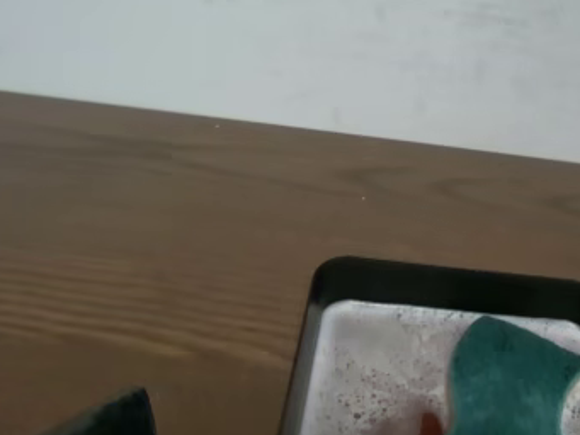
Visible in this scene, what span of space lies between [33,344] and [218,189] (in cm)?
20.1

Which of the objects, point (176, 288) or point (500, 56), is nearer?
point (176, 288)

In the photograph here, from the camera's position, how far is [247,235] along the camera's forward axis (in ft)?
1.427

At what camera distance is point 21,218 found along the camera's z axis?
44.6cm

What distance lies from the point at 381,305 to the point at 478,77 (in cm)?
31.8

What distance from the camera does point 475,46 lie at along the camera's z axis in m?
0.533

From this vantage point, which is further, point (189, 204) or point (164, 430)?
point (189, 204)

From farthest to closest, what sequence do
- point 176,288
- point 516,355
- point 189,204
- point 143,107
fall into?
point 143,107
point 189,204
point 176,288
point 516,355

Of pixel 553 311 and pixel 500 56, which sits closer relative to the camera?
pixel 553 311

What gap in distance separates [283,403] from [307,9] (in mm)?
395

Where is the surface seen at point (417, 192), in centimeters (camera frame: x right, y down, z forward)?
(11.8, -2.3, 50.0)

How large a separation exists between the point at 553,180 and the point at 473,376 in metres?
0.339

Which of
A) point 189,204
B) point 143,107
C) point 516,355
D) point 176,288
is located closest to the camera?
point 516,355

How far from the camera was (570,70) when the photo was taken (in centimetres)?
52.6

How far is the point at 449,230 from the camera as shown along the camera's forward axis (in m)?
0.447

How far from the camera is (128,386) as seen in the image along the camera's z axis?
308 millimetres

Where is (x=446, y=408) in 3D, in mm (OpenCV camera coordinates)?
(82, 101, 278)

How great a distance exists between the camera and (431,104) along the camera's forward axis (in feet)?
1.880

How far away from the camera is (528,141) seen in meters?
0.573

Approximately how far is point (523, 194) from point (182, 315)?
13.18 inches

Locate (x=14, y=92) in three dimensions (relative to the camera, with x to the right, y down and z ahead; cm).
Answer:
(-29.2, -13.5, 66.1)

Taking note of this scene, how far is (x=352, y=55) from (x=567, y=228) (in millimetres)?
273

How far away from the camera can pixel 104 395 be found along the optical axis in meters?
0.304
